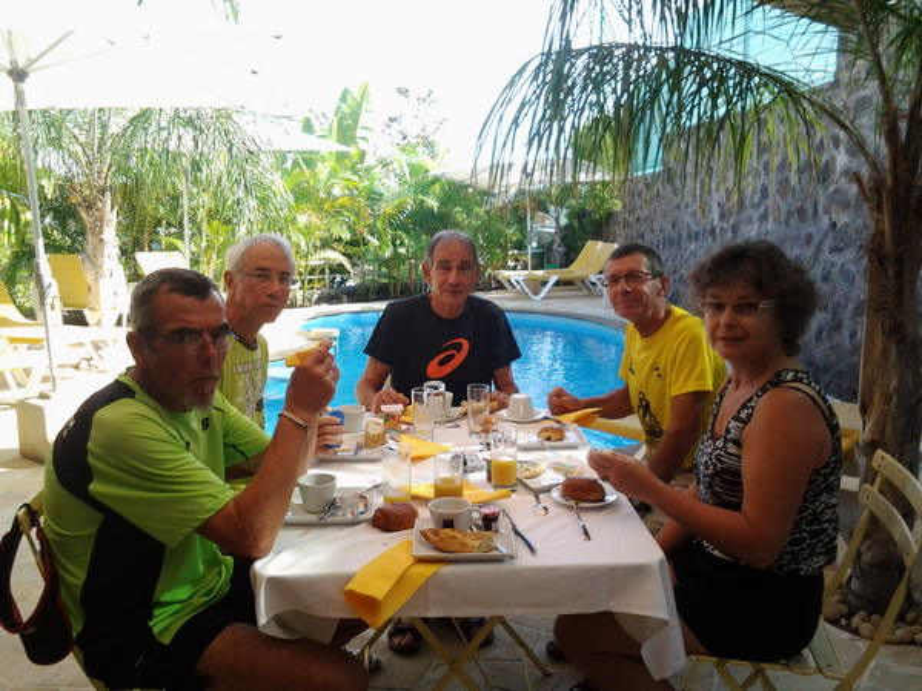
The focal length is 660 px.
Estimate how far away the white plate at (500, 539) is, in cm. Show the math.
Edge pixels: (411, 539), (515, 541)
True size ≈ 23.6 cm
Size in pixels = sqrt((515 - 411)^2 + (541 - 539)^2) = 104 px
Distance = focal length * true size / size in pixels = 660 * 23.6 / 104 = 149.8 cm
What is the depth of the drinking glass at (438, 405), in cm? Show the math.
Edge pixels: (431, 380), (445, 423)
True size ≈ 18.6 cm
Size in pixels = sqrt((445 - 431)^2 + (423 - 380)^2) = 45 px
Distance = focal length * true size / size in pixels = 660 * 18.6 / 45 = 272.8 cm
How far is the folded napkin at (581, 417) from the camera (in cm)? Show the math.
Edge pixels: (557, 420), (599, 411)
True size ≈ 17.4 cm
Size in pixels = sqrt((599 - 557)^2 + (420 - 411)^2) = 43 px
Distance = focal length * true size / size in pixels = 660 * 17.4 / 43 = 267.1 cm
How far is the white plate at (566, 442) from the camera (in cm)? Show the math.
Edge pixels: (517, 438), (584, 436)
True size ≈ 24.4 cm
Size in pixels = sqrt((584 - 517)^2 + (438 - 436)^2) = 67 px
Distance = focal length * true size / size in pixels = 660 * 24.4 / 67 = 240.4 cm
